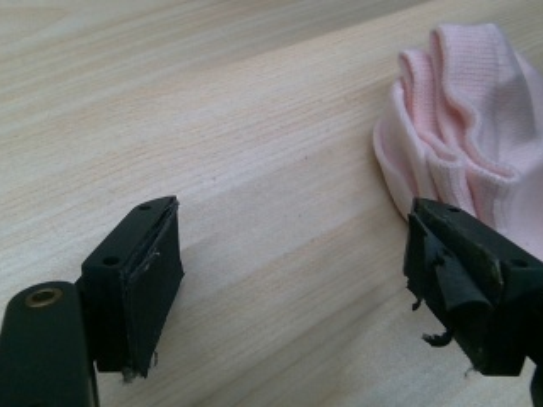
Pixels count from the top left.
<question>Report the depth value at the surface at (280, 314).
A) 0.061 m
B) 0.108 m</question>
<answer>B) 0.108 m</answer>
<question>Report the depth value at the surface at (231, 280).
A) 0.110 m
B) 0.209 m</question>
<answer>A) 0.110 m</answer>
<question>Report the depth value at the sock at (477, 144).
A) 0.104 m
B) 0.032 m
C) 0.047 m
D) 0.070 m</question>
<answer>A) 0.104 m</answer>
